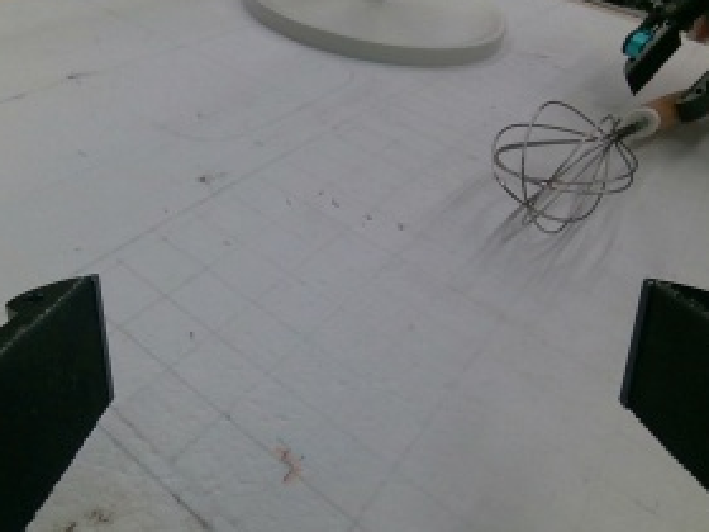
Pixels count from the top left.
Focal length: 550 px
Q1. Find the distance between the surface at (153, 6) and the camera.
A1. 0.39 m

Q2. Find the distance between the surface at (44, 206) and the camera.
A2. 0.21 m

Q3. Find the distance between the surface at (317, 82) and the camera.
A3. 0.34 m

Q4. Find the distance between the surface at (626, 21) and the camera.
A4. 0.55 m

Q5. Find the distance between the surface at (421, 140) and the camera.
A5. 0.30 m

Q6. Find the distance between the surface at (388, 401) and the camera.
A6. 0.17 m

